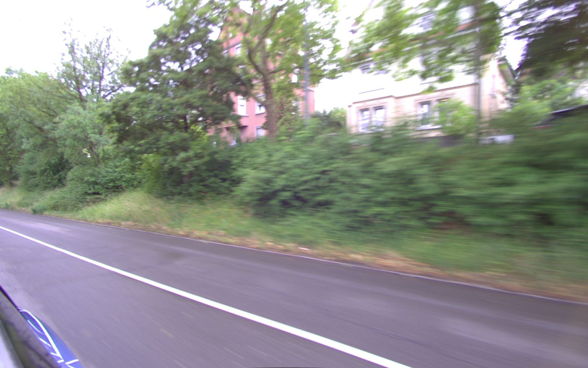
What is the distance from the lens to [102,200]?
18.9 m

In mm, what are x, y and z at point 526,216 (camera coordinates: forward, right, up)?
(5967, 4633, -637)

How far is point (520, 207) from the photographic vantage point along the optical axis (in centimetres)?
531

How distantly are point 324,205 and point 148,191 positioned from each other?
10.8 m

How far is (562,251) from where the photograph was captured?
16.3 ft

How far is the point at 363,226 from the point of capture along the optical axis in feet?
23.2

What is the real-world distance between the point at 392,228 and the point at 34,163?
36.7 meters

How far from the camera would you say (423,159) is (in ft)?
21.9

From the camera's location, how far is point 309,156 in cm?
844

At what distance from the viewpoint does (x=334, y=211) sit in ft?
25.0

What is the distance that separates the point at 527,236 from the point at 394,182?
97.4 inches

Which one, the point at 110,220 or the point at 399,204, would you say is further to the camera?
the point at 110,220

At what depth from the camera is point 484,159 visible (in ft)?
22.3

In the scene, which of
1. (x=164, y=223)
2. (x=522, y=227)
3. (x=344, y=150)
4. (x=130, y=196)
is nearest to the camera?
(x=522, y=227)

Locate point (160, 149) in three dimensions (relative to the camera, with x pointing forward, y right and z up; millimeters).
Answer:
(12279, -5172, 1300)

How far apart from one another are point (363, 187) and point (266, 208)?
3591 millimetres

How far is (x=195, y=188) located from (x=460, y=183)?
32.4 ft

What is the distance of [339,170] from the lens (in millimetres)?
7526

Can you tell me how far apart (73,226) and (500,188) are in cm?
1731

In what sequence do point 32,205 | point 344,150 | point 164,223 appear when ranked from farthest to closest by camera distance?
point 32,205 > point 164,223 > point 344,150

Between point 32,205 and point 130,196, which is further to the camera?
point 32,205

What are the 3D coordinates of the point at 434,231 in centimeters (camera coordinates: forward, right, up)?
(635, 301, -97)

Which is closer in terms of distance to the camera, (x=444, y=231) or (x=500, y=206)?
(x=500, y=206)
